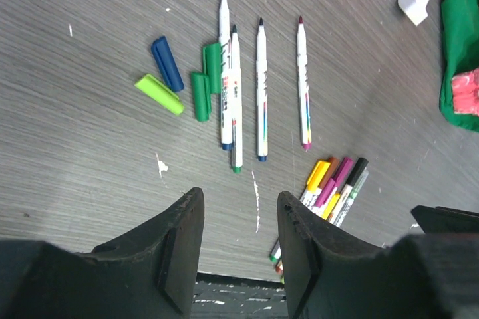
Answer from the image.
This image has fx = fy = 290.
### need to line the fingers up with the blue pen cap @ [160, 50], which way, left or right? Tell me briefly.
Hmm, left.

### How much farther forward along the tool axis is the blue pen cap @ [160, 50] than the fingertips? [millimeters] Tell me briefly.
118 millimetres along the approach axis.

